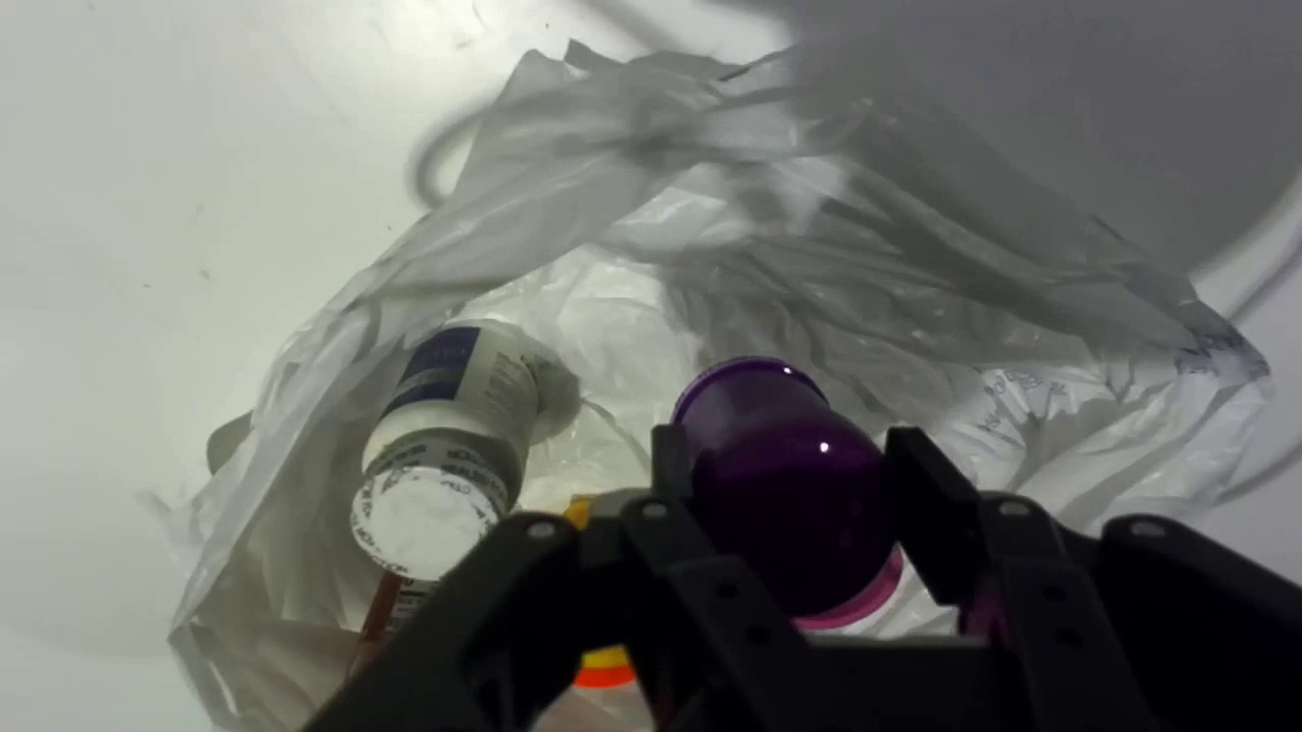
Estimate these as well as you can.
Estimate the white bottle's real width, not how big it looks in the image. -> about 4.6 centimetres
